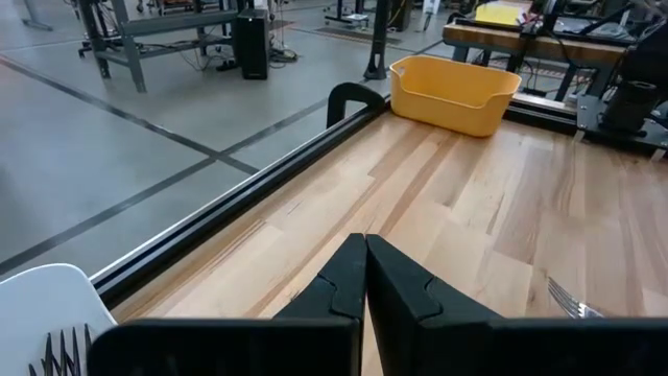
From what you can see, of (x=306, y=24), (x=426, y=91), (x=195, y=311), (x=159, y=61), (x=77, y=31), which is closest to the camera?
(x=195, y=311)

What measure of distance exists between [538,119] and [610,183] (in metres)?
0.187

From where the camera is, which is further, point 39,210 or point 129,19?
point 129,19

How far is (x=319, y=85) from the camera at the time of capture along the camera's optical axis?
3.460 metres

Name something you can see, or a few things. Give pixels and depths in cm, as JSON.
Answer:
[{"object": "white bin", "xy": [42, 303], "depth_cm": 18.6}]

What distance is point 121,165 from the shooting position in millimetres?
2059

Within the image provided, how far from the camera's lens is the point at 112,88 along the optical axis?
308.4cm

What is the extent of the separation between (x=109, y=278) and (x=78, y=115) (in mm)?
3018

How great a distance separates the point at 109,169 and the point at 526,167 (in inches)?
88.16

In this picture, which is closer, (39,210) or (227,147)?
(39,210)

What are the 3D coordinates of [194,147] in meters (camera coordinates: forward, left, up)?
(2.279, 0.956, 0.292)

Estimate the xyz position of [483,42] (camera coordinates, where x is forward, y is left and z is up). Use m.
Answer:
(1.503, -0.661, 0.666)

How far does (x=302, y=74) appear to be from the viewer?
3.687 metres

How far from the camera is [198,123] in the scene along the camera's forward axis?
8.488 feet

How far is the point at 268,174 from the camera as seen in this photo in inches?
15.78

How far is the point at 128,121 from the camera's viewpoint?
100.48 inches

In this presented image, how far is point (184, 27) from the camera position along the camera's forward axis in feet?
10.635

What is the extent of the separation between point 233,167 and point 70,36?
3950 mm
